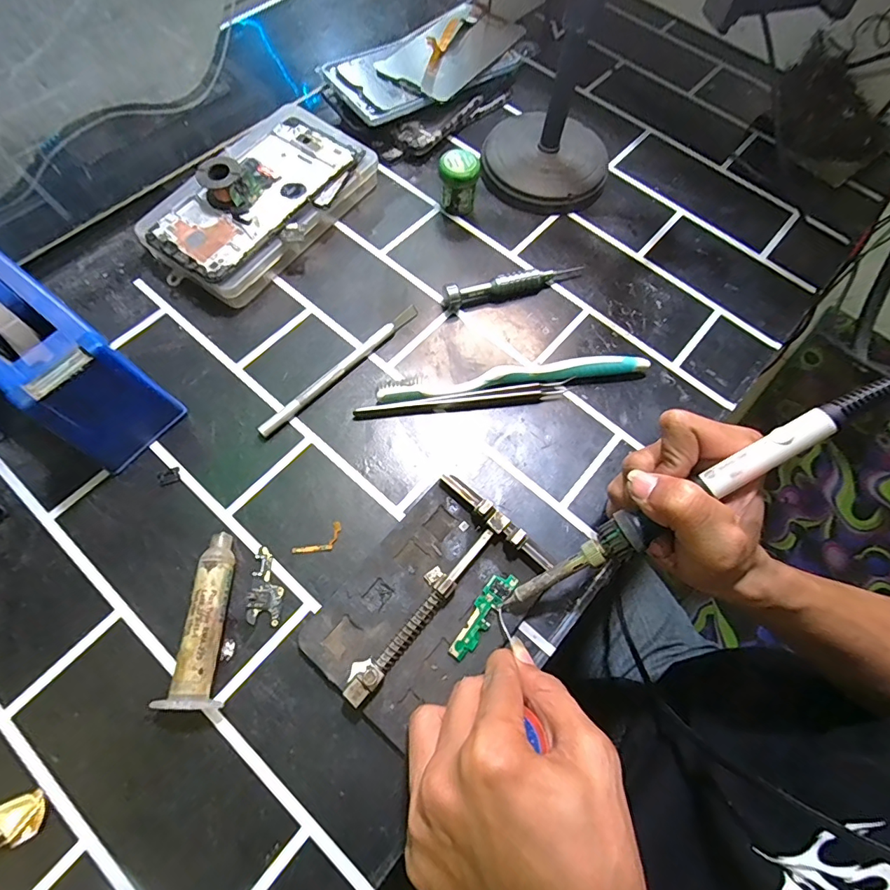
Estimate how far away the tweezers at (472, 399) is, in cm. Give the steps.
Opposite edges: (353, 412), (565, 389)
Real span across the view ≈ 14.3 cm
Span in the image = √((565 - 353)² + (412 - 389)²) = 213 px
Focal length ≈ 480 px
Depth = focal length · real span / span in the image = 480 · 14.3 / 213 = 32.2 cm
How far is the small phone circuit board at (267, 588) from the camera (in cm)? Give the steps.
Opposite edges: (265, 547), (252, 626)
Real span across the view ≈ 4.6 cm
Span in the image = √((265 - 252)² + (626 - 547)²) = 80 px
Depth = focal length · real span / span in the image = 480 · 4.6 / 80 = 27.6 cm
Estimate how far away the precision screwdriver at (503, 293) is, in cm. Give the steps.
Opposite edges: (441, 304), (583, 268)
Real span across the view ≈ 11.0 cm
Span in the image = √((583 - 441)² + (304 - 268)²) = 146 px
Depth = focal length · real span / span in the image = 480 · 11.0 / 146 = 36.2 cm
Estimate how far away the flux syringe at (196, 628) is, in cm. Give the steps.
Opposite edges: (220, 532), (188, 711)
Real span across the view ≈ 9.7 cm
Span in the image = √((220 - 188)² + (711 - 532)²) = 182 px
Depth = focal length · real span / span in the image = 480 · 9.7 / 182 = 25.6 cm
